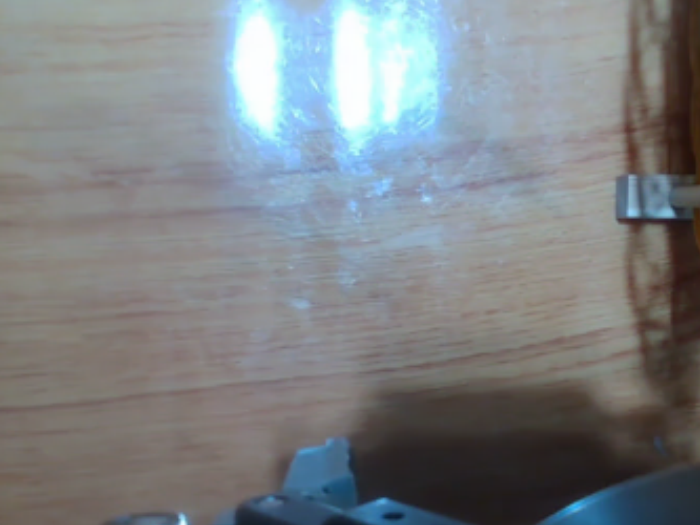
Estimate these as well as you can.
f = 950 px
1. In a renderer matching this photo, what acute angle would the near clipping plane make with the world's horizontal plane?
4°.
